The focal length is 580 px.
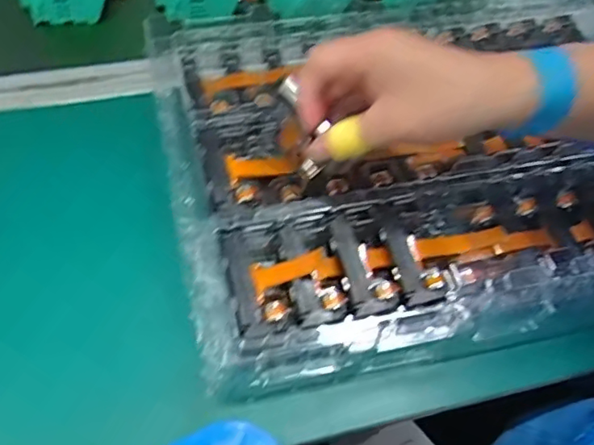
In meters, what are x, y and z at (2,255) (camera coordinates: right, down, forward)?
(-0.259, 0.029, 0.498)

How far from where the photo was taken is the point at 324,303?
1.101 ft

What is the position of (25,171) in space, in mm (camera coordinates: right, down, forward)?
(-229, -42, 485)

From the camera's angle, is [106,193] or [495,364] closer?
[495,364]

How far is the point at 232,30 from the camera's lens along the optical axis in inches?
17.57

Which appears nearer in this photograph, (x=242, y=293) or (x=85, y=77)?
(x=242, y=293)

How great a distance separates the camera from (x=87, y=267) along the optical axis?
518 mm

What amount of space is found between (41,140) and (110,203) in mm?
74

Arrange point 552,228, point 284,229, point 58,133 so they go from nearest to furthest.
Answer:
point 284,229, point 552,228, point 58,133

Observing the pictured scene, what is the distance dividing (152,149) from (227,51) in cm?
10.0

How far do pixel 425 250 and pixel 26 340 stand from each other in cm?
37.1

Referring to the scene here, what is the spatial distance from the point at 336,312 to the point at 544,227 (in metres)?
0.180

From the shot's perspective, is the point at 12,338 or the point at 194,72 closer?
the point at 194,72

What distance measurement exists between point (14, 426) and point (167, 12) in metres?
0.403

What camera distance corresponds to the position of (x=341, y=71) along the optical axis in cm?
34.2

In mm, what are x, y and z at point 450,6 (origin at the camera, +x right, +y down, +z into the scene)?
(125, -175, 491)

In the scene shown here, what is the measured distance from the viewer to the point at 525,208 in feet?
1.345

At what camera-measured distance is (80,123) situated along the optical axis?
47.2 cm

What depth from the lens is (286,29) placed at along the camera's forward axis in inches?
18.39

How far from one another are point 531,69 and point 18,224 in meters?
0.416

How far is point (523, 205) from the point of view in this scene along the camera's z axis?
0.409 m

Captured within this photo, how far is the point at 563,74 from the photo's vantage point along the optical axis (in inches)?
12.84

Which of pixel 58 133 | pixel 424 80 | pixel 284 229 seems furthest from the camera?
pixel 58 133
